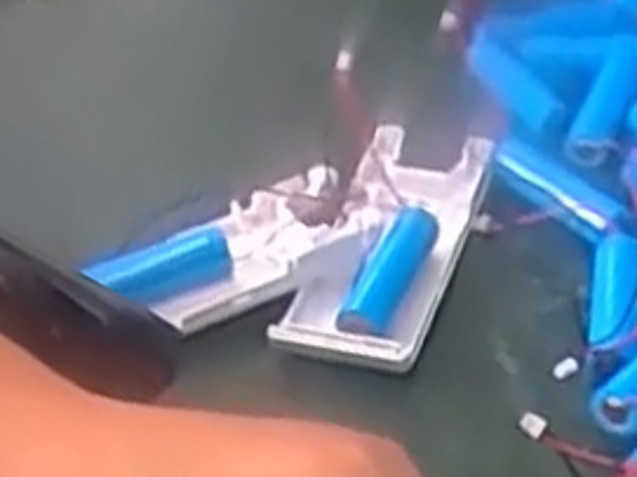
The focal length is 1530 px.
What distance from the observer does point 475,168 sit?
46.3cm

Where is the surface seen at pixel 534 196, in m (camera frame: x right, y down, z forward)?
(0.065, -0.013, 0.453)

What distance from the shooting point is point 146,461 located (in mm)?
277

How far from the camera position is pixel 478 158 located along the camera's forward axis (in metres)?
0.467

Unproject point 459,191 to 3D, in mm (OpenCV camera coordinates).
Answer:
(43, -14, 461)

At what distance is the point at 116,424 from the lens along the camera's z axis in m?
0.290

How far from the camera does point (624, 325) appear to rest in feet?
1.370

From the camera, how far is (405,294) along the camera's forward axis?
441 mm

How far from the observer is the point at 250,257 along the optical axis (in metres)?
0.450

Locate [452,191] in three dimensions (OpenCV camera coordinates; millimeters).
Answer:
(41, -14, 461)

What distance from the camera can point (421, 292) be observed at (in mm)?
442

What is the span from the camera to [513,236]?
45.3cm
